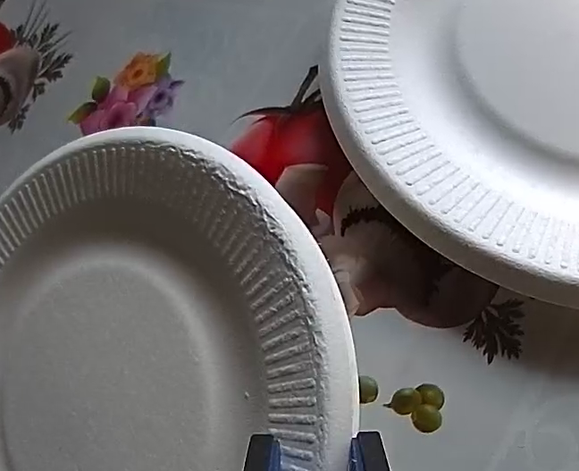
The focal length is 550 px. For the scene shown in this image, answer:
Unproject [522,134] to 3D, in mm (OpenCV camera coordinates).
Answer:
(68, -31, 151)

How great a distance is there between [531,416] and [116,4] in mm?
265

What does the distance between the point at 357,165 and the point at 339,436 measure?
0.076 m

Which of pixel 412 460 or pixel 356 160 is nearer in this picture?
pixel 412 460

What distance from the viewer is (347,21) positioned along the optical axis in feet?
0.571

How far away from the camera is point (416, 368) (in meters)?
0.138

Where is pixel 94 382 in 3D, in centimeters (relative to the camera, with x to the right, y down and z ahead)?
(-6.2, 4.5, 16.1)

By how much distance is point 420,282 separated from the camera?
0.480ft

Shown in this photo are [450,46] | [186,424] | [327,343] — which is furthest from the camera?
[450,46]

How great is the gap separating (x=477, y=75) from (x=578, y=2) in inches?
1.98

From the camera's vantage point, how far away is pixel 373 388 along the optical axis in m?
0.140

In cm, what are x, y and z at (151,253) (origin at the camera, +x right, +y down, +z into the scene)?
(-4.1, 0.5, 16.2)

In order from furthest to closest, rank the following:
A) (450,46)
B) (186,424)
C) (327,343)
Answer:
1. (450,46)
2. (186,424)
3. (327,343)

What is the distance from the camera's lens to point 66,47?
0.266 m

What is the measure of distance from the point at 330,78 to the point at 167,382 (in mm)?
103

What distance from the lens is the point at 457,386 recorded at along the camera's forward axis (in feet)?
0.432

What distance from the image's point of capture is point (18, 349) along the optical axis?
180mm

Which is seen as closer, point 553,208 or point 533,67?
point 553,208

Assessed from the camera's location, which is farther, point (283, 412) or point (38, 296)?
point (38, 296)

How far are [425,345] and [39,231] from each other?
13.3 centimetres

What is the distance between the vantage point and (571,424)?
0.383ft

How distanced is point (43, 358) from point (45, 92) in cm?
14.9

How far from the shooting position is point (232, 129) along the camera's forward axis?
0.635ft
